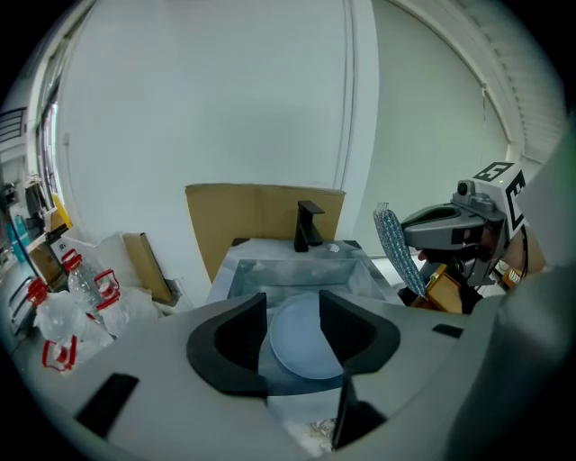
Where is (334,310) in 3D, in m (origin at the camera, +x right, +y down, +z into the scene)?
(0.026, 0.049, 0.072)

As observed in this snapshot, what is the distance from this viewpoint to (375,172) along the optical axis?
0.653m

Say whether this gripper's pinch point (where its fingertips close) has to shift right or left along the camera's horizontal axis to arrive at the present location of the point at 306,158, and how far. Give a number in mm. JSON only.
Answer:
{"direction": "right", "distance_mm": 50}

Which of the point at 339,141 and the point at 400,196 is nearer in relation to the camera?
the point at 339,141

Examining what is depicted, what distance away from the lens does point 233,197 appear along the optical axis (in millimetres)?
457

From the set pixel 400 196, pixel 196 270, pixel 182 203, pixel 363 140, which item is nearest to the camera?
pixel 363 140

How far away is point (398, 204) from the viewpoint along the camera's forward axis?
752mm

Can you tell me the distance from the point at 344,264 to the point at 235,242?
0.399 metres

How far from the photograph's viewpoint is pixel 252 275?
436 mm

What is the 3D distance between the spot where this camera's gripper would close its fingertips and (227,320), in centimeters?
6.8

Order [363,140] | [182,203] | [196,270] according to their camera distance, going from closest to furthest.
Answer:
[363,140], [182,203], [196,270]

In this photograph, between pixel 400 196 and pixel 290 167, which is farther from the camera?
pixel 400 196

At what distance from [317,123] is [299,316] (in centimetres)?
62.7

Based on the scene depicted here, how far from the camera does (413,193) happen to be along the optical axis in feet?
2.353

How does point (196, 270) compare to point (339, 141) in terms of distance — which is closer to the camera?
point (339, 141)

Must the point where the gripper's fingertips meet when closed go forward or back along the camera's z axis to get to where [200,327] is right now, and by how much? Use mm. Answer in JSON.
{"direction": "back", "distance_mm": 65}

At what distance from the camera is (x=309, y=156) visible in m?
0.442

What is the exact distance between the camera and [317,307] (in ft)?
1.284

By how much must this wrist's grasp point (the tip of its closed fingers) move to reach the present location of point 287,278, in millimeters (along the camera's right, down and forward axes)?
(-16, 125, 349)

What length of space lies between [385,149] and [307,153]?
1.699ft

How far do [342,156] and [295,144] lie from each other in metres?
0.175

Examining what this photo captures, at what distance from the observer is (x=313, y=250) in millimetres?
475

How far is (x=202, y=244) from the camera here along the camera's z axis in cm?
52.7

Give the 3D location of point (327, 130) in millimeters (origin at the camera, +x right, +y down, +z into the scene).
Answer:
(129, -342, 405)

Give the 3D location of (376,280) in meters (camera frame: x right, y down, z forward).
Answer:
(0.269, 0.163, 0.365)

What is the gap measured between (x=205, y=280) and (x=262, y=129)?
76.2 cm

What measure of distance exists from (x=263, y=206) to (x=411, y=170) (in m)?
0.924
